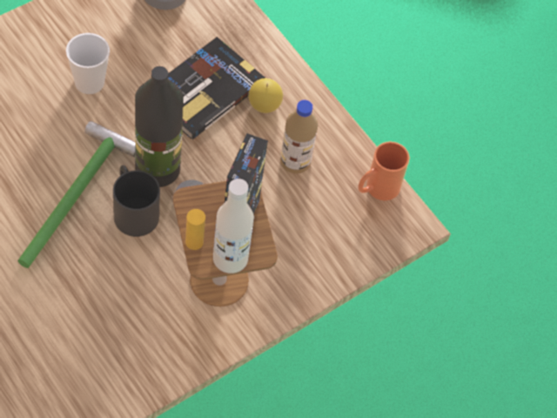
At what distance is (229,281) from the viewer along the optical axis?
103.40 inches

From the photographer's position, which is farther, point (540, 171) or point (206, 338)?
point (540, 171)

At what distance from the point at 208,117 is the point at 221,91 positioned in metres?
0.069

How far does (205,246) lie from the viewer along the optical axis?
8.002ft

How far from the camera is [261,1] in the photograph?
3.932 metres

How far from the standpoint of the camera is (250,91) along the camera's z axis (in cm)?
280.6

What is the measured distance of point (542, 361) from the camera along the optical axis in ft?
11.272

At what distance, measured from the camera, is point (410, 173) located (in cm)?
368.2

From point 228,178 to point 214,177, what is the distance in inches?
18.03

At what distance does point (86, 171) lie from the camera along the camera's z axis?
2702 millimetres

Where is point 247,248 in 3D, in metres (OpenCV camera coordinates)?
(-0.052, 0.066, 2.371)

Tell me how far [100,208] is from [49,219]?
0.340 ft

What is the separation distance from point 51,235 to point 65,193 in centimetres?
8.8

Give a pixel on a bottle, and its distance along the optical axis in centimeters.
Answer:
(233, 230), 229.5 centimeters

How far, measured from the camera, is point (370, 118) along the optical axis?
3760 millimetres

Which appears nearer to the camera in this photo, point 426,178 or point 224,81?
point 224,81

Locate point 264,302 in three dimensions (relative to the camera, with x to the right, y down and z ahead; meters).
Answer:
(-0.026, 0.173, 2.619)

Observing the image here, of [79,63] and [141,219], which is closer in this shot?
[141,219]
